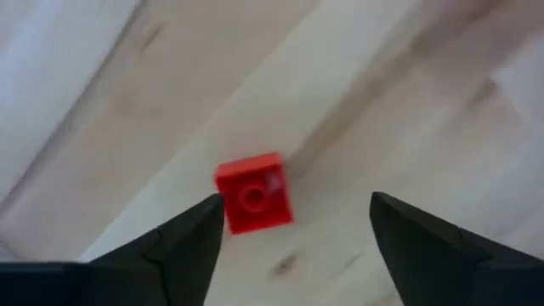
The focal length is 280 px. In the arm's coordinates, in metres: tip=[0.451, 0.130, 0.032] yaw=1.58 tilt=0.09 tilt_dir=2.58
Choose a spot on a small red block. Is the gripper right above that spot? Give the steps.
Small red block: at (250, 178)
Where the gripper would land: (289, 170)
Offset right in the image ≈ -0.021 m
Offset up in the image ≈ 0.003 m
Image right, in the arm's axes = (cos(yaw), sin(yaw)) = (cos(1.58), sin(1.58)) = (-0.009, 1.000)
Image up, in the arm's axes = (-sin(yaw), cos(yaw)) = (-1.000, -0.009)
Move = offset right * image right + offset up * image up = -0.021 * (-0.009, 1.000) + 0.003 * (-1.000, -0.009) = (-0.003, -0.021) m
Goal = tip + move = (0.451, 0.130) + (-0.003, -0.021) = (0.448, 0.109) m
Distance to move = sqrt((-0.003)^2 + (-0.021)^2) = 0.021 m
Lined up (within 0.02 m)? 0.021 >= 0.02, so no
